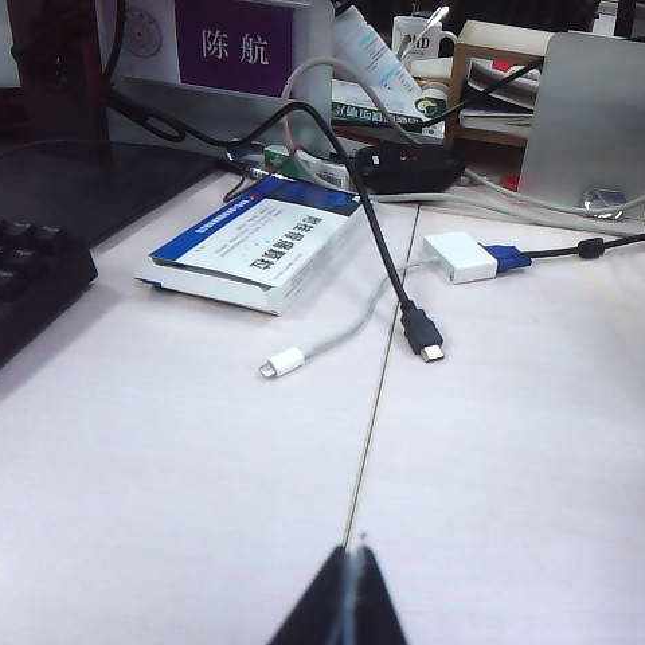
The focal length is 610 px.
Left or right of the gripper: the black keyboard at pixel (31, 269)?
Left.
What is the distance between the camera and the black keyboard at pixel (31, 269)?
Approximately 361 millimetres.
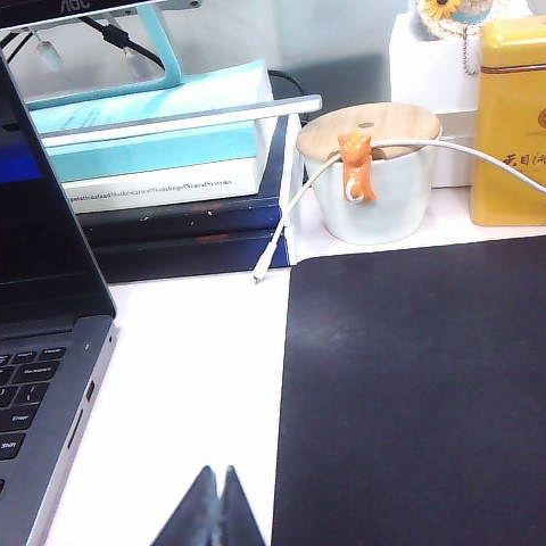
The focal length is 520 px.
Left or right of the gripper: the laptop at pixel (8, 332)?
Left.
What is the distance between the camera and the laptop at pixel (8, 332)?
Approximately 351 millimetres.
